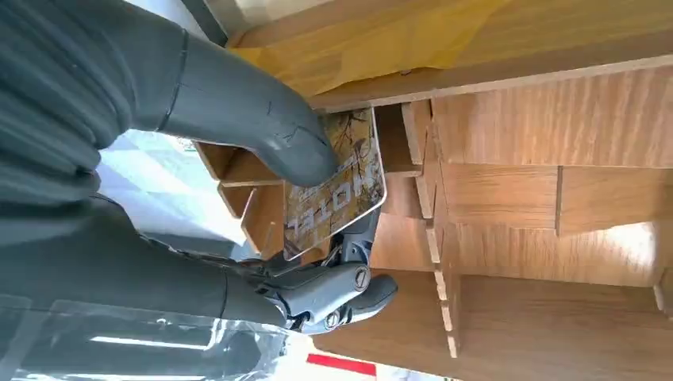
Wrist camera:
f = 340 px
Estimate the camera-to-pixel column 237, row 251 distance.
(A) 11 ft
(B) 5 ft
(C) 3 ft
(A) 11 ft
